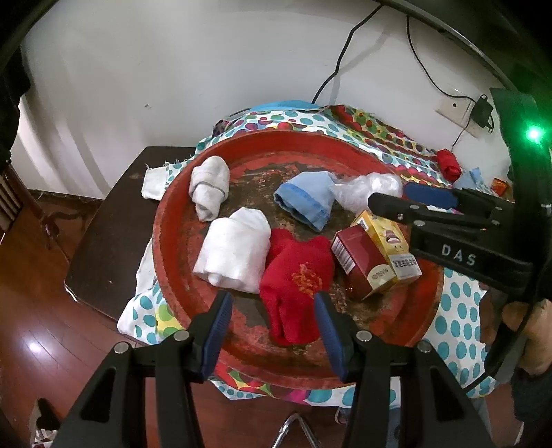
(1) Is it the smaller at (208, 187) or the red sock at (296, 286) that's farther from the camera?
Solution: It's the smaller.
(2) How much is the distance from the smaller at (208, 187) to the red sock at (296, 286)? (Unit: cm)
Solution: It's about 14.0 centimeters.
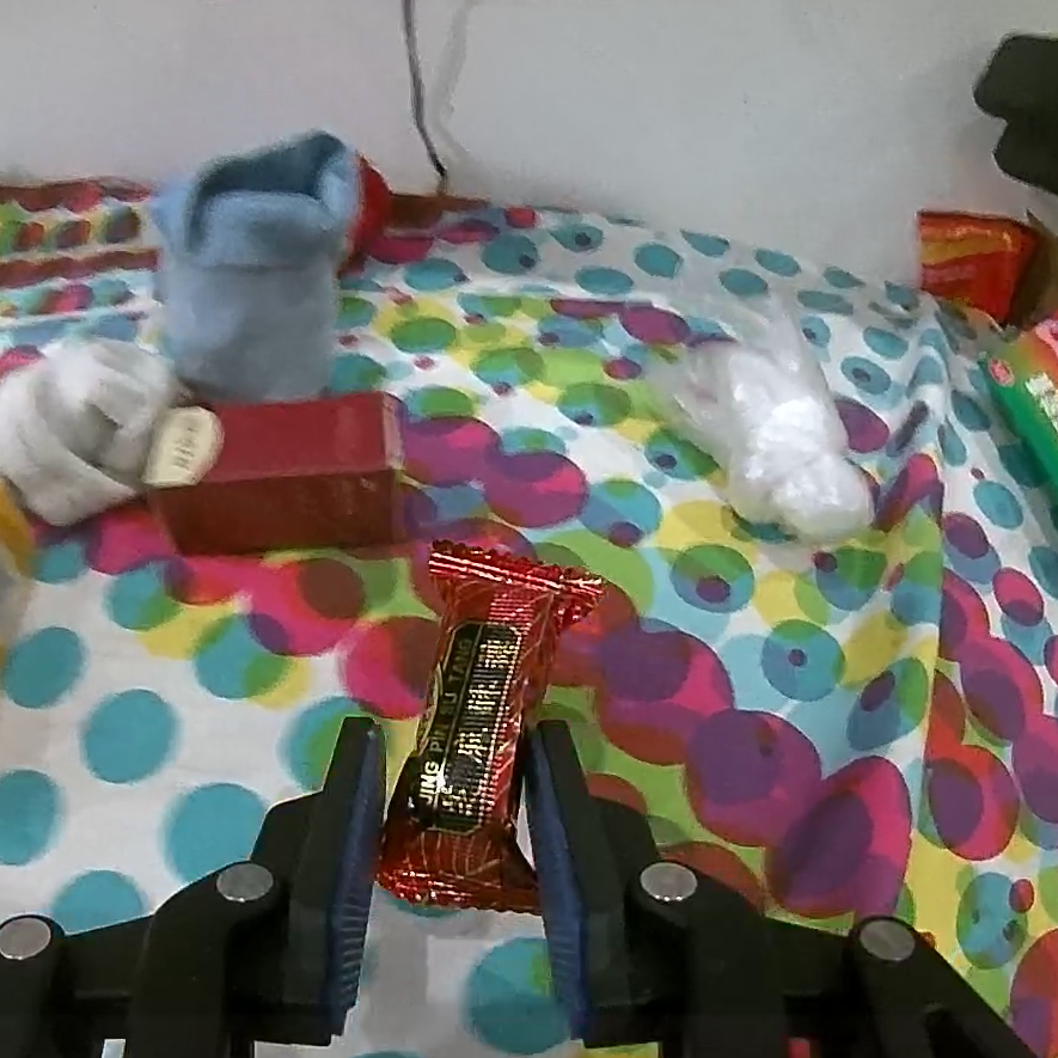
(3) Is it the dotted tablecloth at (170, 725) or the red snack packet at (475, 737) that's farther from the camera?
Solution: It's the dotted tablecloth.
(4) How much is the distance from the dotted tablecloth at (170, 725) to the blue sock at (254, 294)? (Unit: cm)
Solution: It's about 11.3 centimeters.
